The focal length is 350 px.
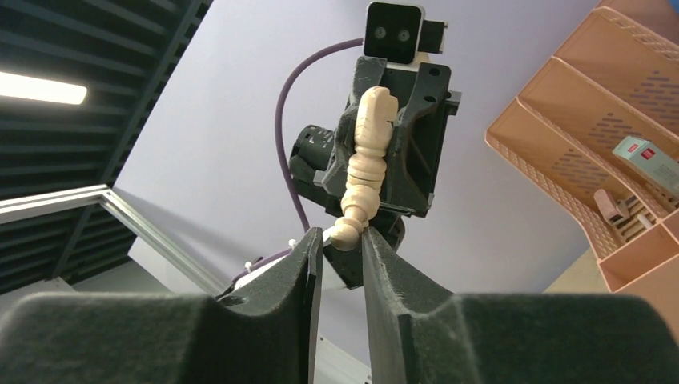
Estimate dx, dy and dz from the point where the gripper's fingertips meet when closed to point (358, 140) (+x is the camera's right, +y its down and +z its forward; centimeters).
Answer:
(0.7, -4.0, 0.1)

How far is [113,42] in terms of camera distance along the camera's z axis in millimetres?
2598

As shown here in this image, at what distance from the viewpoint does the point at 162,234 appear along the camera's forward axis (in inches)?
36.02

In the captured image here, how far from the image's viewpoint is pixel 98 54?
254.1 cm

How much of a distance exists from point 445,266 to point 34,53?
9.638 ft

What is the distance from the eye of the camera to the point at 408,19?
0.26 metres

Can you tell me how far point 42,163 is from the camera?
2.73 meters

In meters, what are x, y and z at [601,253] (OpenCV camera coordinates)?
(0.348, 0.076, 0.469)

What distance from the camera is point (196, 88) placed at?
809 millimetres

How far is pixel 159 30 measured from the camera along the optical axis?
2734mm

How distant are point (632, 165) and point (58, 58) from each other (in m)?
3.18

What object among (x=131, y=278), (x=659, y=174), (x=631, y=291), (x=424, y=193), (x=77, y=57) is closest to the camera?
(x=424, y=193)

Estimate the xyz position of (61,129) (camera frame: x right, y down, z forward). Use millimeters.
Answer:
(-2192, -527, 2643)

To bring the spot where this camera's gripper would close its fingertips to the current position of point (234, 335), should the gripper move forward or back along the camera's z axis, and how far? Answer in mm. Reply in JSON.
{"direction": "back", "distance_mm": 111}

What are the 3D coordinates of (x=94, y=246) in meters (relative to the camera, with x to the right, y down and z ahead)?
(-2.633, 0.507, 3.606)

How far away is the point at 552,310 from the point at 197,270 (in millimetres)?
961

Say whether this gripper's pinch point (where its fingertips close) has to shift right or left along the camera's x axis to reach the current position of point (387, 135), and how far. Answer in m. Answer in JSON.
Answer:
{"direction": "right", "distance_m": 0.019}

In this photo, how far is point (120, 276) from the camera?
3.88m

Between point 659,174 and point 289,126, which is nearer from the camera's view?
point 659,174

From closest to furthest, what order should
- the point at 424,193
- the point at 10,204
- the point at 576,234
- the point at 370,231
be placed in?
the point at 370,231, the point at 424,193, the point at 576,234, the point at 10,204

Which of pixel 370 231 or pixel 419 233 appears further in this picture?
pixel 419 233

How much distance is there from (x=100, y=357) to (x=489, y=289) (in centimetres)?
78.2

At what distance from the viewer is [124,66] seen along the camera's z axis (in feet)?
8.91

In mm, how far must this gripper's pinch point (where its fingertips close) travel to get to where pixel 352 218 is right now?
8

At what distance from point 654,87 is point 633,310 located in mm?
706

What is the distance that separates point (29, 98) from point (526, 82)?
3.00 metres

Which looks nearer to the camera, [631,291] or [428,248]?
[631,291]
